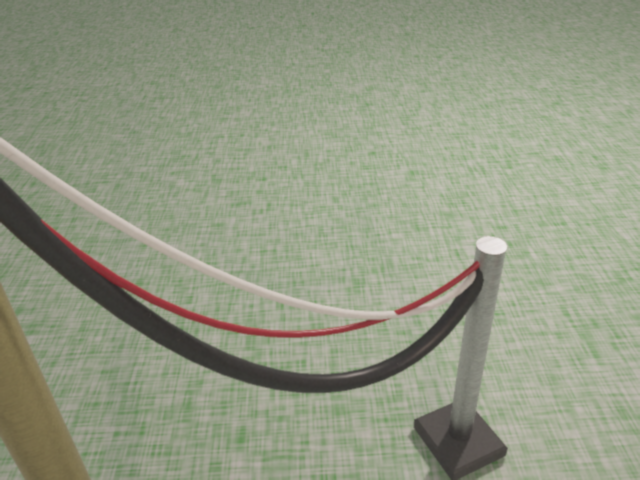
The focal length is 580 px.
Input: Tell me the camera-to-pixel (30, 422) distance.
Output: About 27.7cm.
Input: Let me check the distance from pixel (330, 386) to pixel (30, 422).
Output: About 17.5cm.
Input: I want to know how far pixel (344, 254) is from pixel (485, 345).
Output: About 32.3cm.
